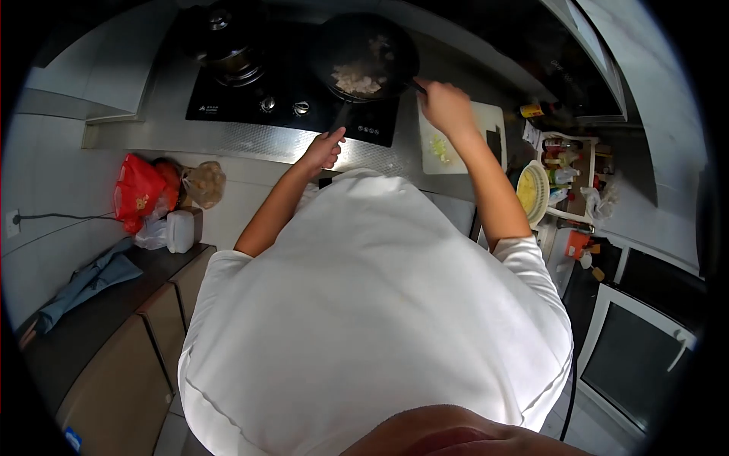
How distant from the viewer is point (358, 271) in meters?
0.259

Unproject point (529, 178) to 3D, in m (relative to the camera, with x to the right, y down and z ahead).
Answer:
(0.761, -0.197, 0.808)

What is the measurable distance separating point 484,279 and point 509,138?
875 millimetres

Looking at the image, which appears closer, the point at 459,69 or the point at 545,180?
the point at 459,69

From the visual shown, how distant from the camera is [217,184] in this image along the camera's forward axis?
125.0 cm

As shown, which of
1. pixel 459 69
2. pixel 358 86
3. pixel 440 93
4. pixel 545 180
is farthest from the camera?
pixel 545 180

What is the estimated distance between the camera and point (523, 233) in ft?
1.121

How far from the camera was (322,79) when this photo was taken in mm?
593

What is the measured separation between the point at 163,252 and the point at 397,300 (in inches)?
58.13

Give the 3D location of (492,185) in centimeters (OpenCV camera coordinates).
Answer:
(23.2, -6.4, 34.6)

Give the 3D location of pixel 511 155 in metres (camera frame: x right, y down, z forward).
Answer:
(0.664, -0.290, 0.814)

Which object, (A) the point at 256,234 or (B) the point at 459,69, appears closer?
(A) the point at 256,234

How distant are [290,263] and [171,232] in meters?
1.228

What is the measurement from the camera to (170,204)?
103.4cm

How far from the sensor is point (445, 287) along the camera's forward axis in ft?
0.750

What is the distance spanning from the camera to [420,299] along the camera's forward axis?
222mm

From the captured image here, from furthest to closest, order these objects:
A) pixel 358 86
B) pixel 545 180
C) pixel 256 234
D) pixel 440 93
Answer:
1. pixel 545 180
2. pixel 358 86
3. pixel 256 234
4. pixel 440 93

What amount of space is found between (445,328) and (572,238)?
48.48 inches

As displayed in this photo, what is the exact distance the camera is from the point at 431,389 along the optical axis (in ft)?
0.492

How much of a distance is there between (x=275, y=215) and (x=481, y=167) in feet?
1.251

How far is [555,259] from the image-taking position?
0.894 metres

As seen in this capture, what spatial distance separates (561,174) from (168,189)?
2.037 metres

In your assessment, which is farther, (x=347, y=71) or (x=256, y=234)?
(x=347, y=71)
